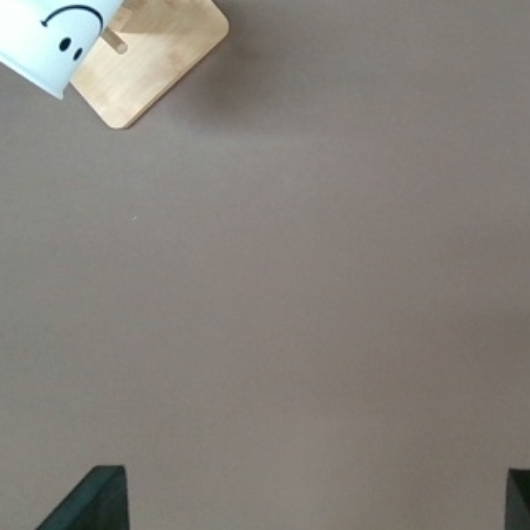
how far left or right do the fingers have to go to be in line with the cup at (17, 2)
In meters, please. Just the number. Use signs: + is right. -0.183
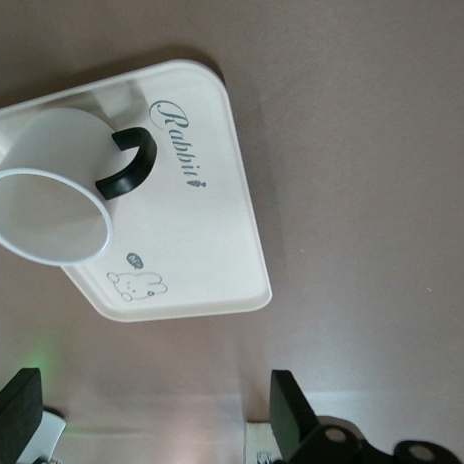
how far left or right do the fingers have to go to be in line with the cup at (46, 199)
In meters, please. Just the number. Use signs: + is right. -0.102
